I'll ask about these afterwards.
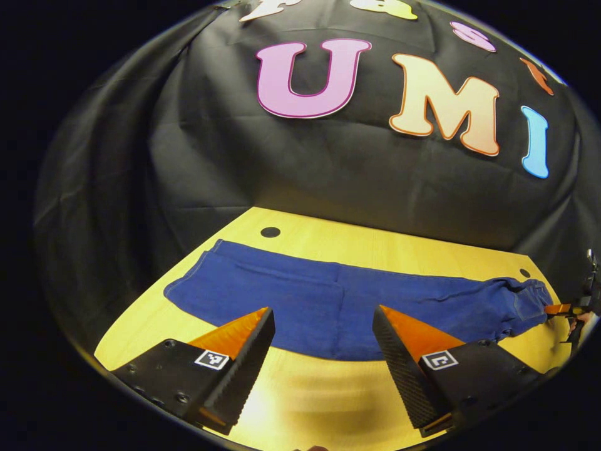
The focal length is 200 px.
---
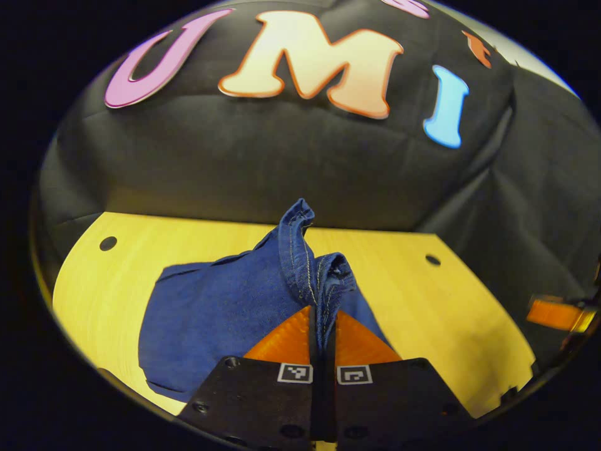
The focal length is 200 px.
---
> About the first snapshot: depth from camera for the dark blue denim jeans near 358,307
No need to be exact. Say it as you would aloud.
thirty-two centimetres
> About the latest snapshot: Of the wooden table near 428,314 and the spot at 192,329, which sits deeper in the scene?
the wooden table near 428,314
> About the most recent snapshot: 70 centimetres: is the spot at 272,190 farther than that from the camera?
nope
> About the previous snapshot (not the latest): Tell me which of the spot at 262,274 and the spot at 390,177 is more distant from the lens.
the spot at 390,177
